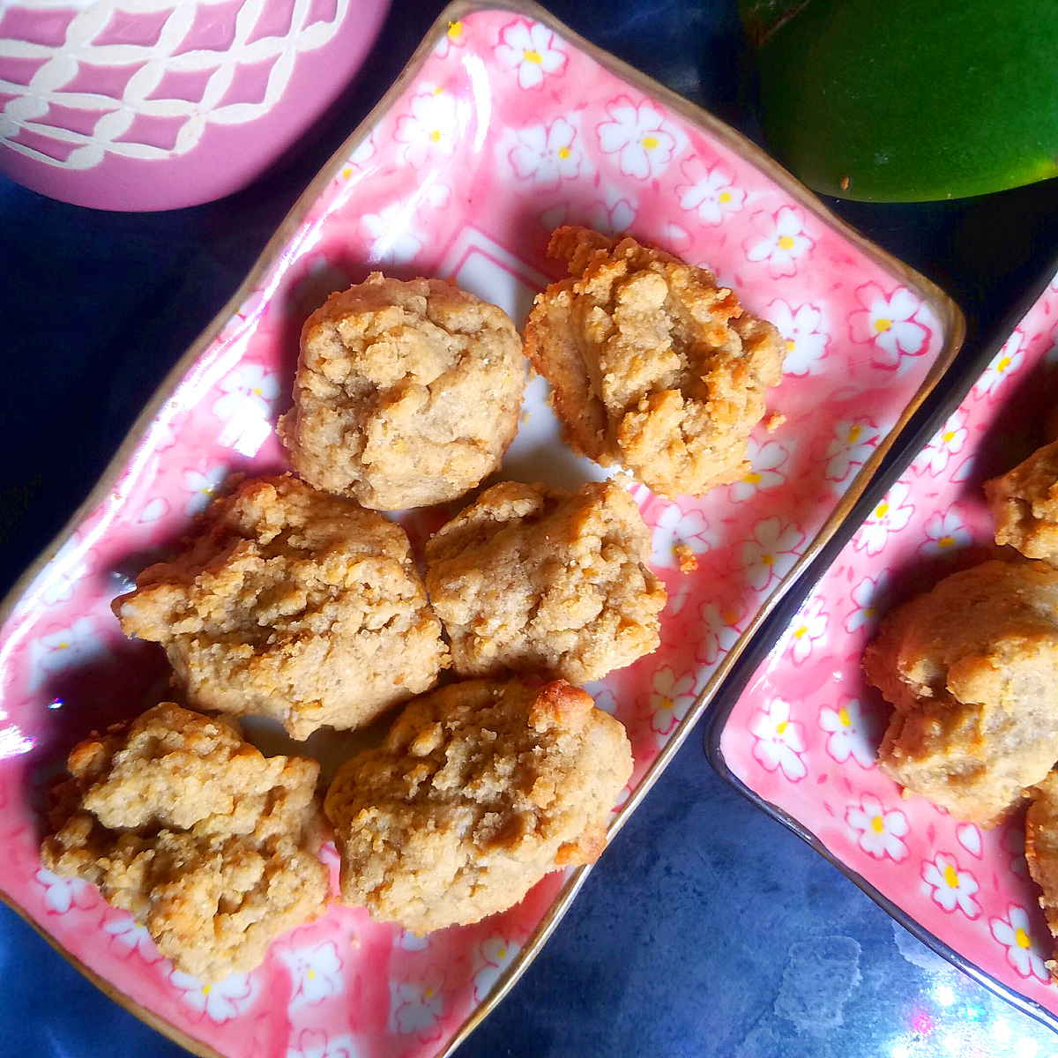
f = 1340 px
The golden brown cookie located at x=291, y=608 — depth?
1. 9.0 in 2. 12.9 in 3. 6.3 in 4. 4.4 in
1
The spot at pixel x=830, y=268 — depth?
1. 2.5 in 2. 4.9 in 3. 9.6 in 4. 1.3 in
3
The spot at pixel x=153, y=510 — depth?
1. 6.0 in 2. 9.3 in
2
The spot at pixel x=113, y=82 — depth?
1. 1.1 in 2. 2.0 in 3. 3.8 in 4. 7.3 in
4
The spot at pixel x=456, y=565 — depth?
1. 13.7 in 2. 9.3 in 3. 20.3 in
2
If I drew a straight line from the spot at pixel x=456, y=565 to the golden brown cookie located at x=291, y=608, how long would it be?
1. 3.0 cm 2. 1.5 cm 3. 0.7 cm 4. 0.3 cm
1
